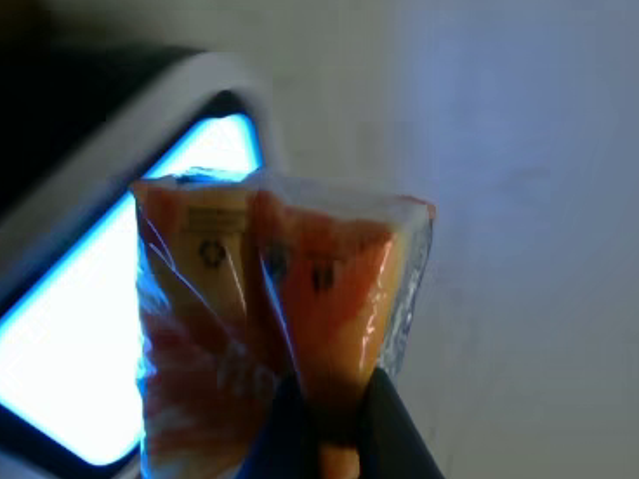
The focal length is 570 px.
Which object lies further away from the lens, the white scanner at pixel (87, 335) or the orange packet at pixel (278, 282)?
the white scanner
depth from camera for the spot at pixel (72, 309)
11.9 centimeters
Can you tell how far the spot at pixel (586, 268) is from the camera?
21.5 centimeters
At what distance from the camera does the spot at pixel (561, 408) appear?
28.5 centimeters
What is the depth value of the spot at pixel (61, 203)?
10.4 centimeters
